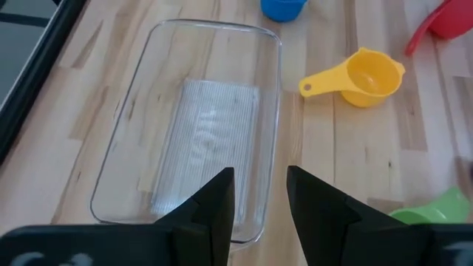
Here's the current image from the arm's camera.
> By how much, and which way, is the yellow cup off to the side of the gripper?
In the left-right direction, the yellow cup is displaced from the claw by 0.181 metres to the right.
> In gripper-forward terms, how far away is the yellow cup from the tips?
The approach depth from the fingertips to the yellow cup is about 0.274 metres.
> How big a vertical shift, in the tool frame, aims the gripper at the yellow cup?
Aligning the fingers with the yellow cup, as seen in the wrist camera, takes a vertical move of 0.014 metres up.
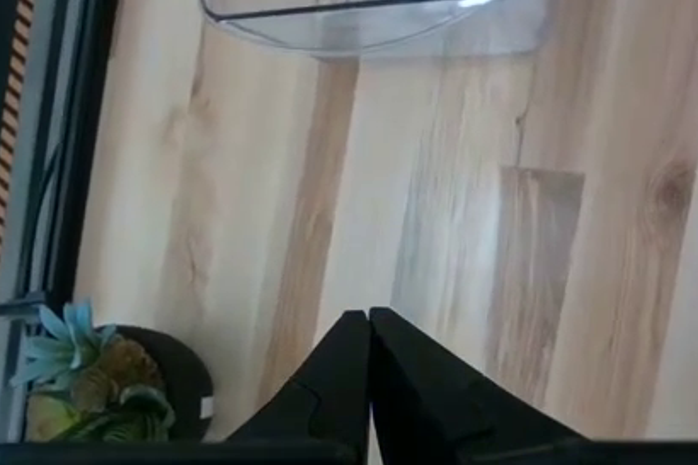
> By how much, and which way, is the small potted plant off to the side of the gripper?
In the left-right direction, the small potted plant is displaced from the claw by 0.112 metres to the left.
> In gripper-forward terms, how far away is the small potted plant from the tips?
The approach depth from the fingertips to the small potted plant is about 0.149 metres.
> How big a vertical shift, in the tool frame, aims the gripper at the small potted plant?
Aligning the fingers with the small potted plant, as seen in the wrist camera, takes a vertical move of 0.117 metres down.
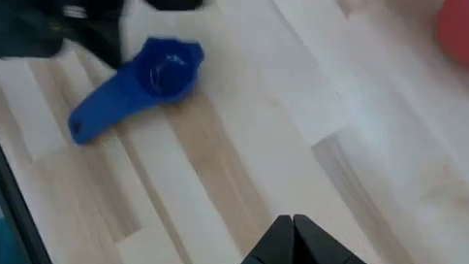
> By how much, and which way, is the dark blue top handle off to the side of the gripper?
In the left-right direction, the dark blue top handle is displaced from the claw by 0.098 metres to the left.
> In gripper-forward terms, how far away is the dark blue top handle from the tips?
The approach depth from the fingertips to the dark blue top handle is about 0.175 metres.
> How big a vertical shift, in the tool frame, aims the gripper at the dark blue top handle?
Aligning the fingers with the dark blue top handle, as seen in the wrist camera, takes a vertical move of 0.037 metres up.
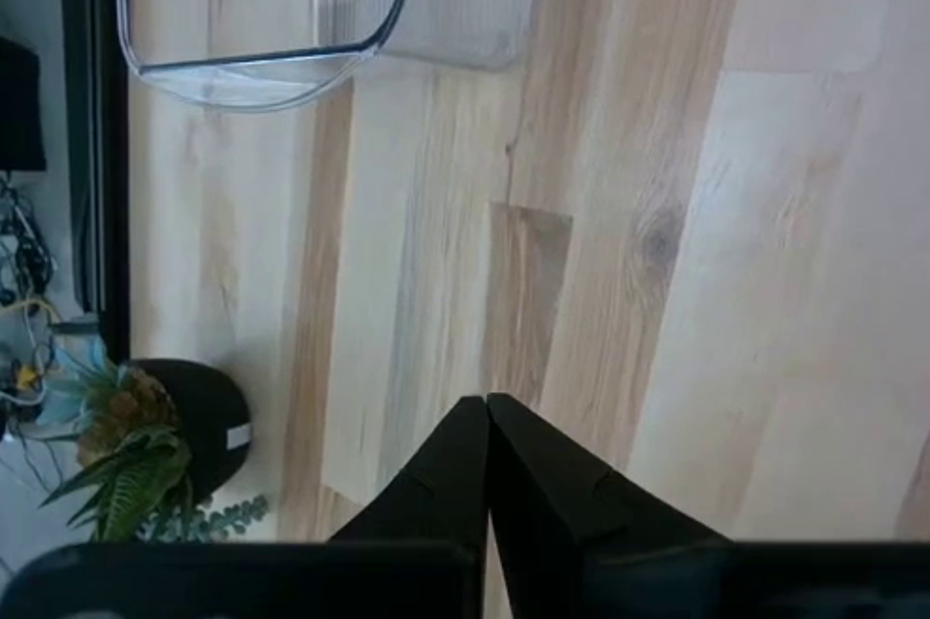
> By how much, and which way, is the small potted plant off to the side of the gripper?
In the left-right direction, the small potted plant is displaced from the claw by 0.163 metres to the left.
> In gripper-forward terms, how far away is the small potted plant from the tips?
The approach depth from the fingertips to the small potted plant is about 0.209 metres.
